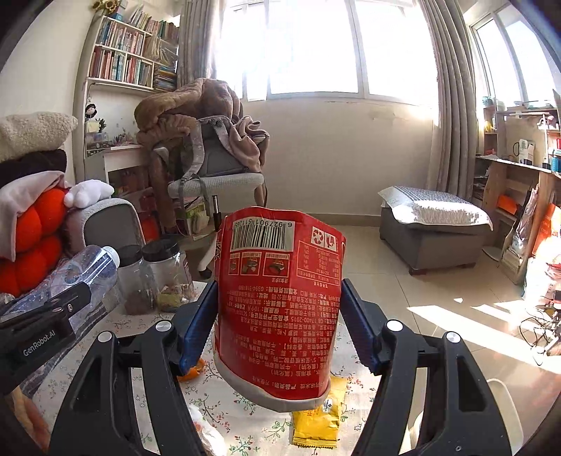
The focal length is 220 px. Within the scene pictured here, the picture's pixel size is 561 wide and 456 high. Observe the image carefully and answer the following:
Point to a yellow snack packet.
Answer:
[317,421]

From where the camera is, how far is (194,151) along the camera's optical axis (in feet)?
3.321

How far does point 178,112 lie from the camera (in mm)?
997

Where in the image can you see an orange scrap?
(191, 372)

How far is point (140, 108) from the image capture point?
2.661ft

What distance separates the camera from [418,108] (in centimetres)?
130.0

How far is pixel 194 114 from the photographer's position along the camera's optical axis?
110.2 centimetres

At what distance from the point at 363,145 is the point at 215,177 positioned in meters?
1.190

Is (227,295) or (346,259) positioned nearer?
(227,295)

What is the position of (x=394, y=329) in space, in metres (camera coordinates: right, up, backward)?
(0.045, -0.039, -0.070)

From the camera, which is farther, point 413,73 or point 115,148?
point 413,73

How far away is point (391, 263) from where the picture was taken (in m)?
1.121

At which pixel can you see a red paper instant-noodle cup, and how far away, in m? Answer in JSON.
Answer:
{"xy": [281, 302], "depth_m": 0.087}

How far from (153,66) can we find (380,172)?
205.6 centimetres

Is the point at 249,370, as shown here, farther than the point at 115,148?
No

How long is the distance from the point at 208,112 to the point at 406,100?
4.924 ft

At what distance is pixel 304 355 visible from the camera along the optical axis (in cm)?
8.2

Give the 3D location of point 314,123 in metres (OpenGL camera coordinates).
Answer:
(0.269, 0.839, -1.555)

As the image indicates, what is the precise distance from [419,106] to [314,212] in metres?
1.326

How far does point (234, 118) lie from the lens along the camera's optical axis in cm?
119.2
